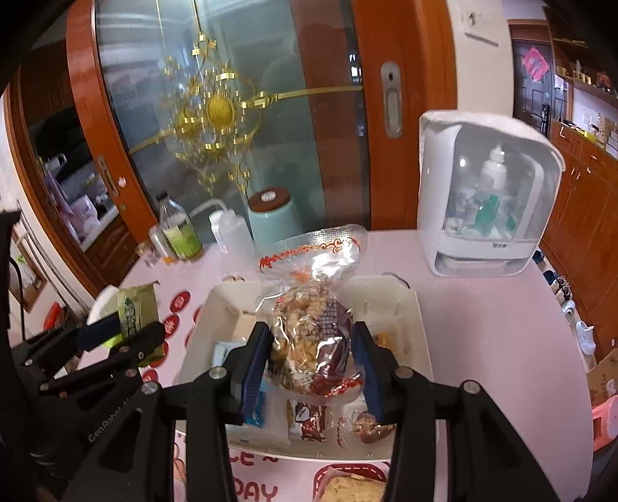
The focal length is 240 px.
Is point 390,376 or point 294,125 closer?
point 390,376

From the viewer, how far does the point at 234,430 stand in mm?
224

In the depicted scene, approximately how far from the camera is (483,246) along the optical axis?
316 millimetres

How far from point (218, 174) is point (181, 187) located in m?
0.127

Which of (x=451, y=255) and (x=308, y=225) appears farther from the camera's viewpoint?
(x=308, y=225)

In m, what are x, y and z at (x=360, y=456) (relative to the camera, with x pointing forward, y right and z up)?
(0.216, 0.063, -0.234)

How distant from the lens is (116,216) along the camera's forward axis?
1.117 m

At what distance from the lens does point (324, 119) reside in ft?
1.362

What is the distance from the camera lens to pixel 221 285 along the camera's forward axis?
367 mm

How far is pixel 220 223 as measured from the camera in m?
0.466

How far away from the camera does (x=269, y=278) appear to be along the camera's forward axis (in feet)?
0.432

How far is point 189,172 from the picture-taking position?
0.514 m

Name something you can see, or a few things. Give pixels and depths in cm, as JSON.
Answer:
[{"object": "tray", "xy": [407, 325], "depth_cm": 31.4}]

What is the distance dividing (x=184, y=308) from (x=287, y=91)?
1.637ft

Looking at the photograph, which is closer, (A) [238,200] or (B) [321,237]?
(B) [321,237]

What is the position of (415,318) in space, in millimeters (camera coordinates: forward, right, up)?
(284, 139, -69)

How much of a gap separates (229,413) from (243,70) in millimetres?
524

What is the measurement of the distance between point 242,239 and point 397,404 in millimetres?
466
